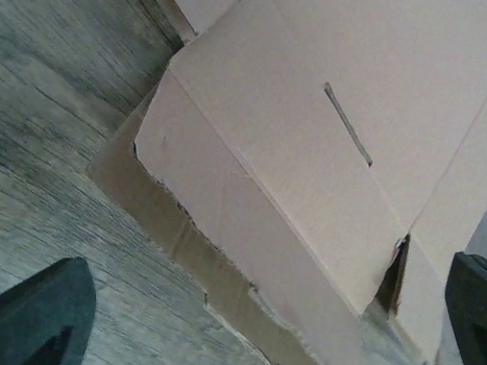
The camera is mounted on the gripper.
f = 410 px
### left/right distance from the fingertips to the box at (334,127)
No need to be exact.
3 cm right

